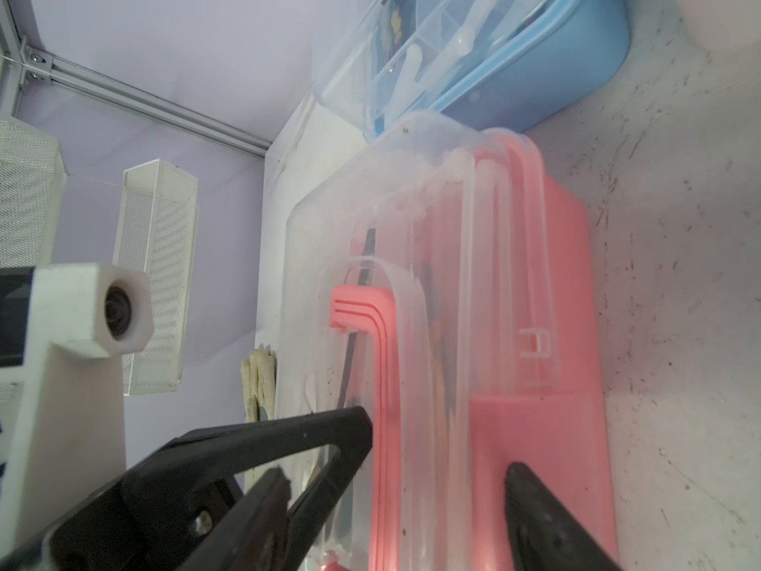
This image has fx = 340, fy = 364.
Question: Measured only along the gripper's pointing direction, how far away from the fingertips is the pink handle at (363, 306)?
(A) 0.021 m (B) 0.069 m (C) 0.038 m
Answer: (B) 0.069 m

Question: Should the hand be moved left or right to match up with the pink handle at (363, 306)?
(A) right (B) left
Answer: (B) left

